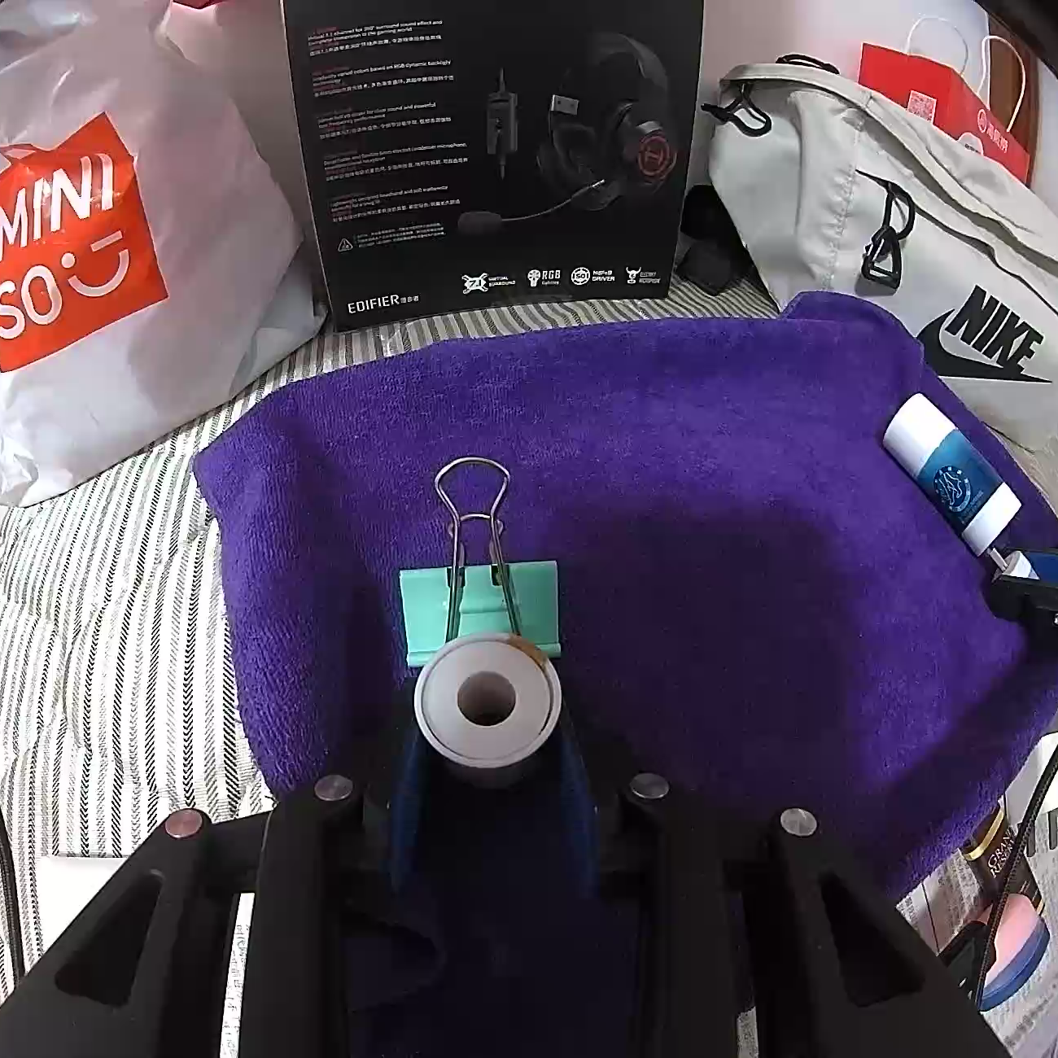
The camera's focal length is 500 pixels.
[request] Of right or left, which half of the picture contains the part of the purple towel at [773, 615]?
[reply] Right.
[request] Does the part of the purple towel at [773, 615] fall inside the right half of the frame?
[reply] Yes.
